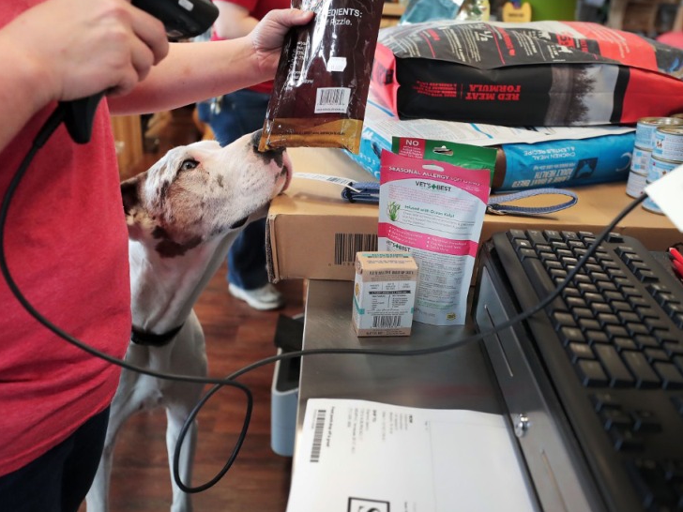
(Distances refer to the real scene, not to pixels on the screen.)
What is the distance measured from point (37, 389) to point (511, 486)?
418mm

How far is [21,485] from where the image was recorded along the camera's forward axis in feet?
1.84

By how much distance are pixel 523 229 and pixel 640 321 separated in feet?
0.86

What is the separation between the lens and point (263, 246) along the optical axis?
2317 millimetres

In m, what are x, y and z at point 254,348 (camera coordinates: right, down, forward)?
(-0.29, 0.31, 2.06)

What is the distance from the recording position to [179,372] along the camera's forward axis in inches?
41.6

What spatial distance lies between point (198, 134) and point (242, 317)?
102 inches

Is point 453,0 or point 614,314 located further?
point 453,0

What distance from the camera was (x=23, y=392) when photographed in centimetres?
53

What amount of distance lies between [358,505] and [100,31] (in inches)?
15.6

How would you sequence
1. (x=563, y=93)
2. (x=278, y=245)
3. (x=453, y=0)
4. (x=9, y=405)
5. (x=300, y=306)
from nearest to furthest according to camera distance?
1. (x=9, y=405)
2. (x=278, y=245)
3. (x=563, y=93)
4. (x=453, y=0)
5. (x=300, y=306)

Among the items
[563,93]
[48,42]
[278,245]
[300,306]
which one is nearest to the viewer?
[48,42]

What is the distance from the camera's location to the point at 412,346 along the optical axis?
671 millimetres

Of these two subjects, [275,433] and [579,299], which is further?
[275,433]

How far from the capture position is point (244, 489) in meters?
1.48

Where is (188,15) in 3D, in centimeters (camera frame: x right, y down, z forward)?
(-13, -21, 54)

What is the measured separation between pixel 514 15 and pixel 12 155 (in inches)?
55.9

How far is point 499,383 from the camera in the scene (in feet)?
1.98

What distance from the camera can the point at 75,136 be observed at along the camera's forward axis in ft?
1.62

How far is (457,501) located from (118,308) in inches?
15.1

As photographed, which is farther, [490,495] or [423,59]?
[423,59]

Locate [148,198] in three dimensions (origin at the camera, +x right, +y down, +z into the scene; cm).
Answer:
(-28, -8, 88)

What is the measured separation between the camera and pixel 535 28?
42.2 inches
